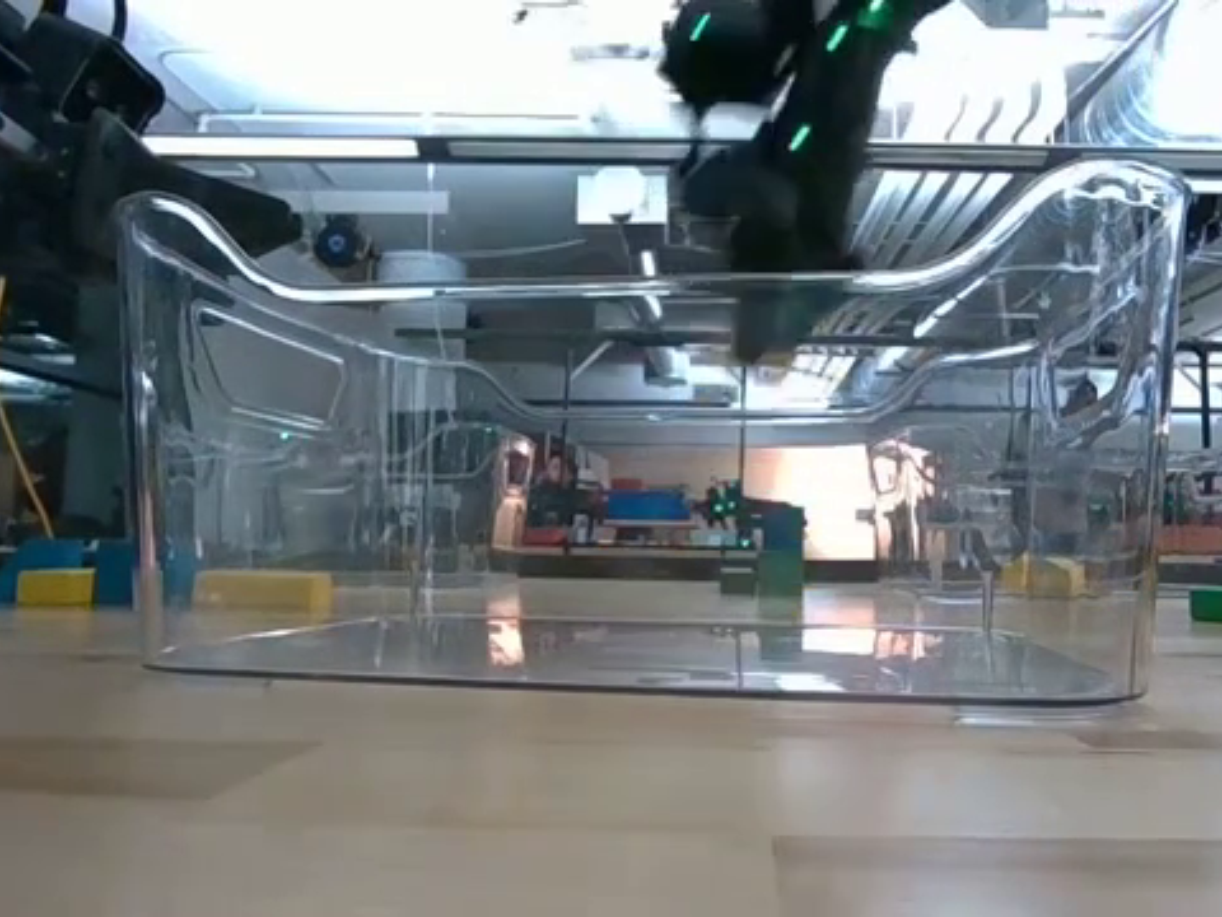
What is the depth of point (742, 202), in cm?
42.0
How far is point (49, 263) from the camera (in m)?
0.375
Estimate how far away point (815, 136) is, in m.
0.474
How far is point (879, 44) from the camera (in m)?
0.474
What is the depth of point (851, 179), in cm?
48.9
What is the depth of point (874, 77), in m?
0.479
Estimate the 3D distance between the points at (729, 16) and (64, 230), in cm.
36.1
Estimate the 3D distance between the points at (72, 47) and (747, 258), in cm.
33.2
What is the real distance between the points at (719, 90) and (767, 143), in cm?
4.8
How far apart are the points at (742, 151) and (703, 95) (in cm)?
5.1
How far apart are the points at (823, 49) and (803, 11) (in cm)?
4.8
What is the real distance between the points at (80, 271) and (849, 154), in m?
0.394
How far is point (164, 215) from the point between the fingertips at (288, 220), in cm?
4.9
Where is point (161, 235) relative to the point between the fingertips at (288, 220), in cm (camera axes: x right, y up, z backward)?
-4.2, -1.4, 2.5
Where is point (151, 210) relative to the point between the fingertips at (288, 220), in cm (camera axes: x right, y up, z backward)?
-5.0, -0.1, 2.0
